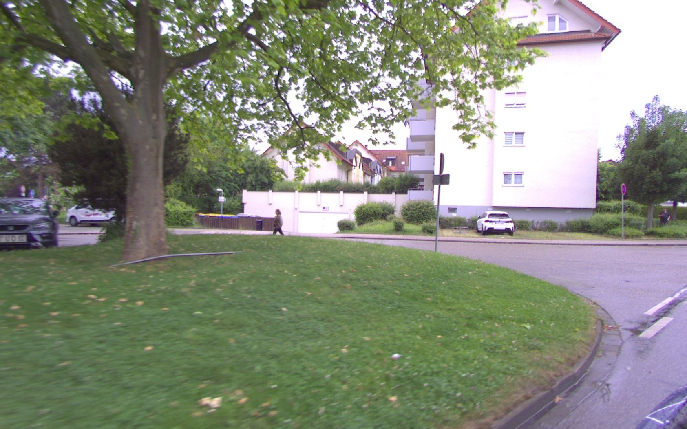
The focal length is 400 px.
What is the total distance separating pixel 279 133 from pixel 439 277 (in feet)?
26.7

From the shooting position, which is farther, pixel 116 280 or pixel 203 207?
pixel 203 207

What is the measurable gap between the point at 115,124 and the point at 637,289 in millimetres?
10135

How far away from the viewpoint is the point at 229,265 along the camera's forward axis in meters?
6.50

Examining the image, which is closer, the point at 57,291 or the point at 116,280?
the point at 57,291

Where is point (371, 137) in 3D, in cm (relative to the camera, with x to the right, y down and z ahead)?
(74, -200, 1092)

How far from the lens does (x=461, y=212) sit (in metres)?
30.9

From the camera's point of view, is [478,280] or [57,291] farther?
[478,280]

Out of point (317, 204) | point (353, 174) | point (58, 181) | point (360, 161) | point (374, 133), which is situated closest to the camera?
point (374, 133)

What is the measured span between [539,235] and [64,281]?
23.9 metres

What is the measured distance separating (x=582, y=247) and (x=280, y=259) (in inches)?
632

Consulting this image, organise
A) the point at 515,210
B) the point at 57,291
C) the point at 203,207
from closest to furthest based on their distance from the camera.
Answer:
1. the point at 57,291
2. the point at 515,210
3. the point at 203,207

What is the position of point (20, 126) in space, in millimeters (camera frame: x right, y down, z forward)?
(-19908, -5238, 24501)

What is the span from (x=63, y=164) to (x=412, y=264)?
13733 millimetres

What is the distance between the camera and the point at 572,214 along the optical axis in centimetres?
2915

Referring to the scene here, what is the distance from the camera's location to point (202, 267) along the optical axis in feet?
21.4

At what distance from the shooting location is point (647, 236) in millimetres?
23152

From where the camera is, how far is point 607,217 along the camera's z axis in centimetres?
2544

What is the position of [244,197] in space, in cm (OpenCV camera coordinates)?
(-991, -163, 4023)

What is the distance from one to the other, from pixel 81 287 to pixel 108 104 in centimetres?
309

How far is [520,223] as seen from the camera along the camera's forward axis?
94.5ft

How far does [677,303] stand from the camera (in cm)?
691

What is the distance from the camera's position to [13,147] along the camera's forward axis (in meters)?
22.9
